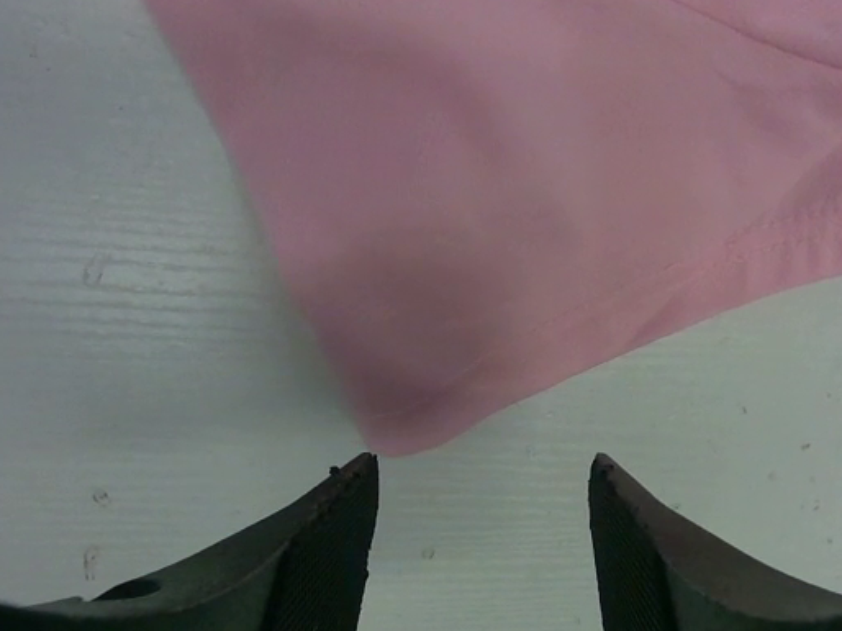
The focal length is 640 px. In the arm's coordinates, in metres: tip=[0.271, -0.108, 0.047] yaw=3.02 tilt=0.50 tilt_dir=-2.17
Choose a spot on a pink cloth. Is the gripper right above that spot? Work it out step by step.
Pink cloth: pixel (510, 190)
Going straight down, the gripper lands at: (448, 427)
Offset right in the picture ≈ 0.016 m
Offset up in the picture ≈ 0.065 m
Picture right, in the arm's axes = (cos(yaw), sin(yaw)) = (cos(3.02), sin(3.02)) = (-0.993, 0.121)
Picture up, in the arm's axes = (-sin(yaw), cos(yaw)) = (-0.121, -0.993)
Move = offset right × picture right + offset up × picture up = 0.016 × (-0.993, 0.121) + 0.065 × (-0.121, -0.993) = (-0.024, -0.063) m
New position = tip + move = (0.271, -0.108) + (-0.024, -0.063) = (0.247, -0.171) m
Length of the move = √((-0.024)² + (-0.063)²) = 0.067 m
Lined up (within 0.02 m)? 0.067 ≥ 0.02, so no
